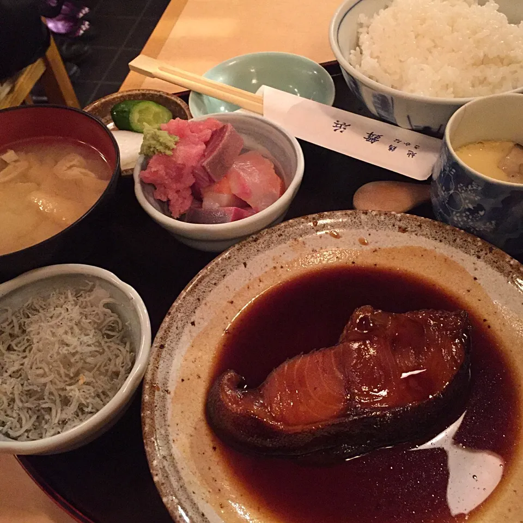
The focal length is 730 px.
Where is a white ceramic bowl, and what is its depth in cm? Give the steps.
Location: (249, 225)
Opposite edges: (169, 231), (297, 141)
Span in the image = √((297 - 169)² + (231 - 141)²) = 156 px
Real span ≈ 9.2 cm
Distance from the camera = focal length · real span / span in the image = 730 · 9.2 / 156 = 43.1 cm
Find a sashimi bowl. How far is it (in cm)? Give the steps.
Location: (215, 206)
Opposite edges: (153, 219), (300, 149)
Span in the image = √((300 - 153)² + (219 - 149)²) = 163 px
Real span ≈ 9.7 cm
Distance from the camera = focal length · real span / span in the image = 730 · 9.7 / 163 = 43.4 cm
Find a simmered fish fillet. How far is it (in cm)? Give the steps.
Location: (352, 389)
Opposite edges: (217, 432), (468, 354)
Span in the image = √((468 - 217)² + (432 - 354)²) = 263 px
Real span ≈ 12.9 cm
Distance from the camera = focal length · real span / span in the image = 730 · 12.9 / 263 = 35.8 cm
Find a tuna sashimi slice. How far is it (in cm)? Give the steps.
Location: (217, 214)
Opposite edges: (185, 216), (254, 213)
Span in the image = √((254 - 185)² + (216 - 213)²) = 69 px
Real span ≈ 4.0 cm
Distance from the camera = focal length · real span / span in the image = 730 · 4.0 / 69 = 42.3 cm
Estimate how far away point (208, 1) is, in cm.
66.3
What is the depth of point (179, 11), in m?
0.65
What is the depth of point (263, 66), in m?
0.55
